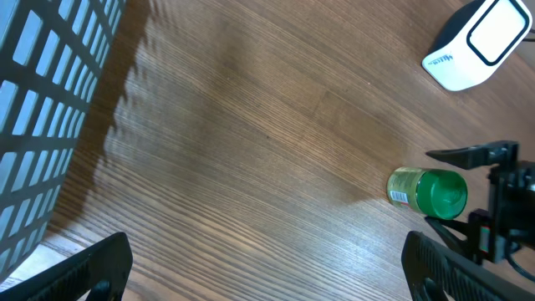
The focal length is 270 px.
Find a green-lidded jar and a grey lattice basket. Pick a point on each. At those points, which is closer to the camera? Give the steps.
Green-lidded jar: at (428, 191), depth ~ 34.8 cm
Grey lattice basket: at (56, 32), depth ~ 15.7 cm
Compare the depths: 15.7 < 34.8
Closer to the camera: grey lattice basket
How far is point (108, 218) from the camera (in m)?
0.312
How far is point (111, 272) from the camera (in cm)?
8.4
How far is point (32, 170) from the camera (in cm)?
19.0
